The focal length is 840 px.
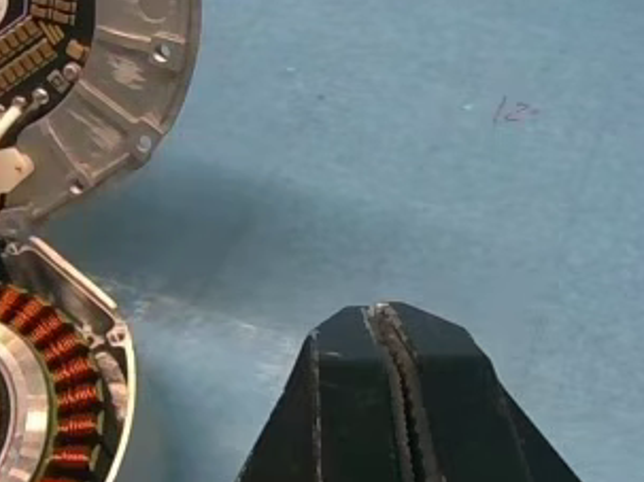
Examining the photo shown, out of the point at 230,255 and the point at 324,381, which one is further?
the point at 230,255

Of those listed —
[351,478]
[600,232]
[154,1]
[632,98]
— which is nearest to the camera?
[351,478]

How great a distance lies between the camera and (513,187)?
8.48 inches

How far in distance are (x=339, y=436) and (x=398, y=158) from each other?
158mm

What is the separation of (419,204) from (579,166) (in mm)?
43

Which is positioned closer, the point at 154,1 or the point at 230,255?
the point at 154,1

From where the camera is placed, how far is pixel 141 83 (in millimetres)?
159

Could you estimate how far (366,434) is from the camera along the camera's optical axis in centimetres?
7.3

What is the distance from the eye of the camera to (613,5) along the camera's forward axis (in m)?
0.259

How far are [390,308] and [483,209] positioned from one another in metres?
0.122

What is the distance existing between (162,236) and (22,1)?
71 mm

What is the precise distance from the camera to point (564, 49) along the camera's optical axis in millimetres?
248

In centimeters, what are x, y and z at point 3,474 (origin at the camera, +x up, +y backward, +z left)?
(-4.0, -14.1, 5.5)

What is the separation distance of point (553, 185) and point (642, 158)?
0.083 ft

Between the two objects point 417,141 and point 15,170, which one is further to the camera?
point 417,141

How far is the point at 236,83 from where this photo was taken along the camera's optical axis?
0.810 feet

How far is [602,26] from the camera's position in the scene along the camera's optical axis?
25.3 cm

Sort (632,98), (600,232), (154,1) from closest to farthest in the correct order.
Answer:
(154,1) < (600,232) < (632,98)

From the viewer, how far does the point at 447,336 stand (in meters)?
0.088

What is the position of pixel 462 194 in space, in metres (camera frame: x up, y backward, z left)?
(0.012, -0.215, -0.035)

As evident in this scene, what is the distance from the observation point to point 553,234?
20.5cm

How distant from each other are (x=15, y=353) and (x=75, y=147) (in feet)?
0.138

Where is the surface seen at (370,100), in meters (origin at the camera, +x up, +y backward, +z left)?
(0.040, -0.239, -0.014)
